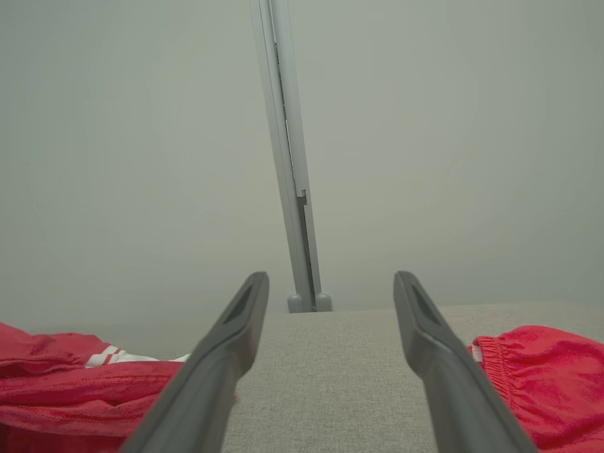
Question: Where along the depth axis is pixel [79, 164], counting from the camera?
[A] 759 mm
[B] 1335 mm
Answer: A

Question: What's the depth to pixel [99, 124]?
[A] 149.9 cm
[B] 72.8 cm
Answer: B

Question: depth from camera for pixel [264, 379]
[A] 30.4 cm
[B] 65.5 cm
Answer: A

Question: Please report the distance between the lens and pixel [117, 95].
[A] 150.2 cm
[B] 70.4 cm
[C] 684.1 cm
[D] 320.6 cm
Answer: B

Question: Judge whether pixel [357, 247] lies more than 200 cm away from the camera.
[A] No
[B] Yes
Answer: A

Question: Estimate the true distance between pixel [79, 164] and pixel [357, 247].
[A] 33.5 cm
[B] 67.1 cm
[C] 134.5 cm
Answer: B

